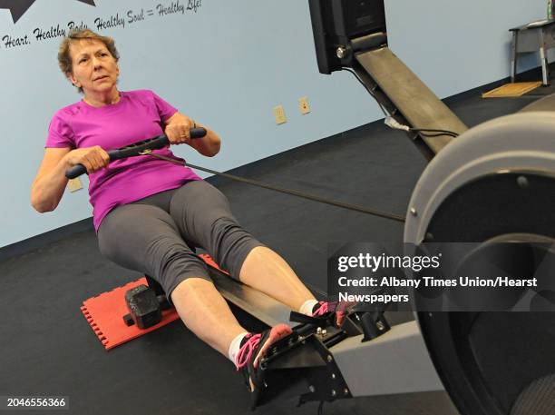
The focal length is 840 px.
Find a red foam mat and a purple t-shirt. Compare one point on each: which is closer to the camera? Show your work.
Red foam mat: at (115, 311), depth ≈ 319.0 cm
Purple t-shirt: at (116, 135), depth ≈ 284.0 cm
Depths: 284.0 < 319.0
Closer: purple t-shirt
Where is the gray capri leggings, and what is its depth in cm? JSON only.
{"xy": [172, 232], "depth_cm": 266.6}
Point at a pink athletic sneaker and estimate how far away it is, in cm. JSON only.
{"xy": [258, 352], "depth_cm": 218.8}
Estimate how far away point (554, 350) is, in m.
1.725
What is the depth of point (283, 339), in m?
2.201
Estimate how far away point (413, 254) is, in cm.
183.5
